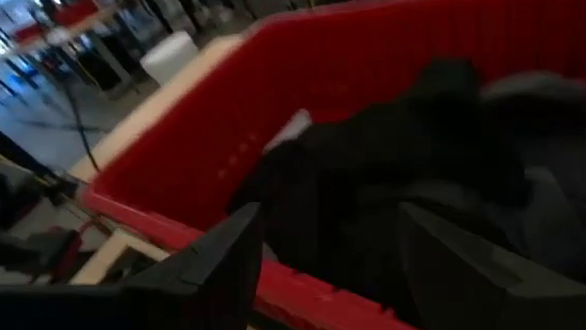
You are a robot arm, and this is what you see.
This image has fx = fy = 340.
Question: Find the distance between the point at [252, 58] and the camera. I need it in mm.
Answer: 593mm.

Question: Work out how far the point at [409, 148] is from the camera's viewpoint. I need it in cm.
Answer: 34.3cm.

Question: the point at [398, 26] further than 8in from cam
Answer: Yep.

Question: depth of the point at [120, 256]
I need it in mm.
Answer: 696mm.

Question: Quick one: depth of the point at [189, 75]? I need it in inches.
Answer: 48.9in.

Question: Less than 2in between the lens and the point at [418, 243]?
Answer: Nope.

